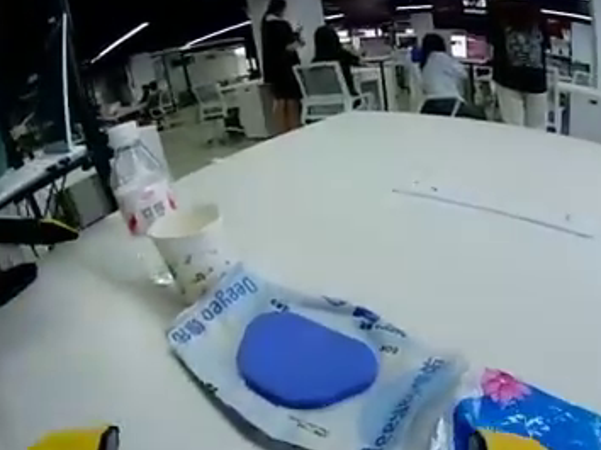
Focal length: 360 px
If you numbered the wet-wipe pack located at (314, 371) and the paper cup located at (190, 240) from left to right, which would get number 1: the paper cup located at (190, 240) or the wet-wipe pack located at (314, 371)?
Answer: the paper cup
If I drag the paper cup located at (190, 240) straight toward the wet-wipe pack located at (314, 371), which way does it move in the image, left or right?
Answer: right
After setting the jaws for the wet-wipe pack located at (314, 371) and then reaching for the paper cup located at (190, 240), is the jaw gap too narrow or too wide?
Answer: too wide
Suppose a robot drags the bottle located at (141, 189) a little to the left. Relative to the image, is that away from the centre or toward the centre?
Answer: away from the centre
